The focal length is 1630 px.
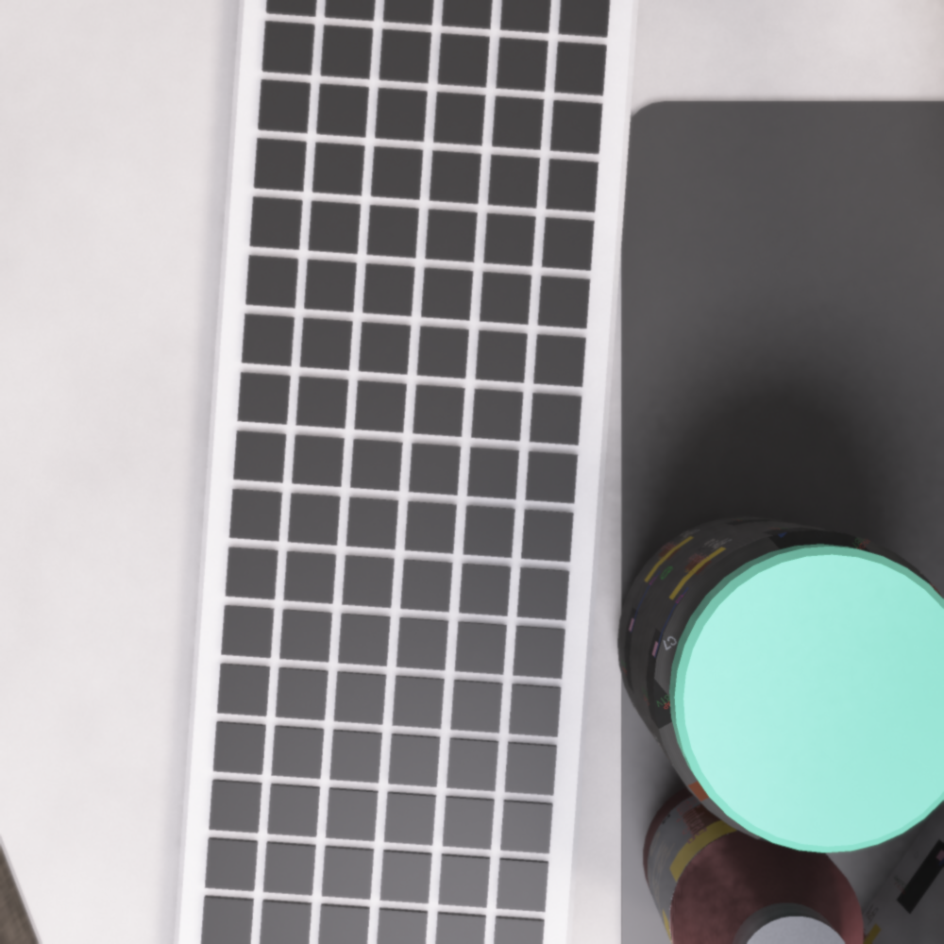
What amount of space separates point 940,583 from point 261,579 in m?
0.225

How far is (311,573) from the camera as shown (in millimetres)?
529

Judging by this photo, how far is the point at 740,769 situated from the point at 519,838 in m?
0.137

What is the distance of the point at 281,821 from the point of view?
53.0 centimetres

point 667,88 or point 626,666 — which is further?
point 667,88

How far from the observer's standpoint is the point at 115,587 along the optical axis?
546 millimetres

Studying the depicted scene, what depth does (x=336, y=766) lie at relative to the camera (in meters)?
0.529

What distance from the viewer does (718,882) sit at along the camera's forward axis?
45.0cm

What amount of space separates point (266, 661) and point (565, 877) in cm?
12.1

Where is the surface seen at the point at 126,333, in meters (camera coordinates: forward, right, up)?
(0.546, -0.116, 0.046)

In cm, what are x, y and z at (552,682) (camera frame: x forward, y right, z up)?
(53.2, 2.6, -6.9)

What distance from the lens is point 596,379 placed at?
53.2 cm

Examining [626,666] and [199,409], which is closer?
[626,666]

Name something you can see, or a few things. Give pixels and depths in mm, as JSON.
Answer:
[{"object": "jar", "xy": [791, 680], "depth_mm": 410}]

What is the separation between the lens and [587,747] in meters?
0.546

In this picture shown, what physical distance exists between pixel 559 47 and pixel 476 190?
5.3 centimetres

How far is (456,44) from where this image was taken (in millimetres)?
528
